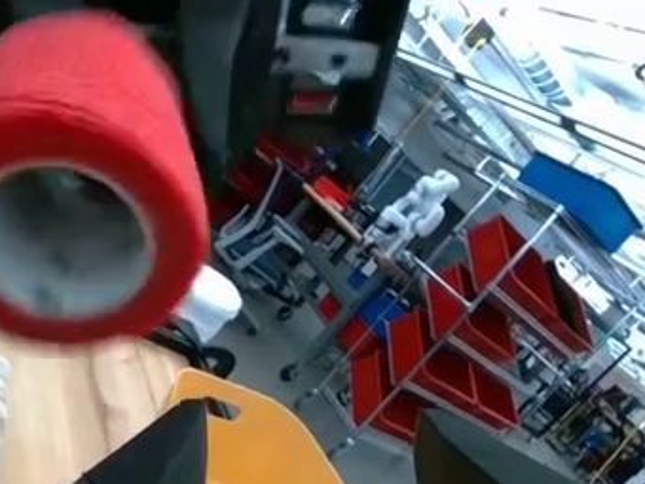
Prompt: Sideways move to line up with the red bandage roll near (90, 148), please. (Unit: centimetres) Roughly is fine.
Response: 4 centimetres to the left.

